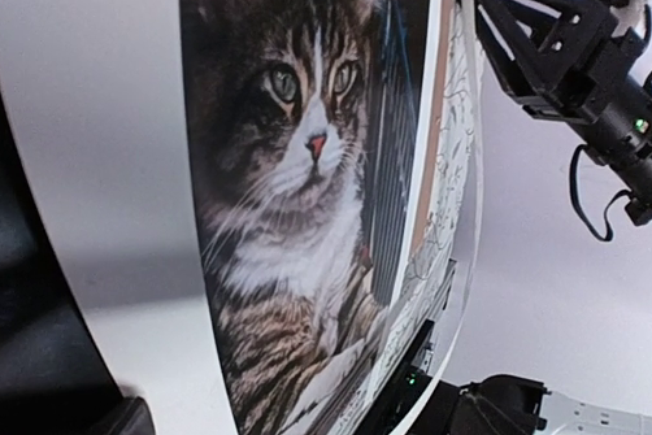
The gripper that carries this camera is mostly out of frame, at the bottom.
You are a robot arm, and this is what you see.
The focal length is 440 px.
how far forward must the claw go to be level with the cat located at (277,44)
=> Something like 5.2 cm.
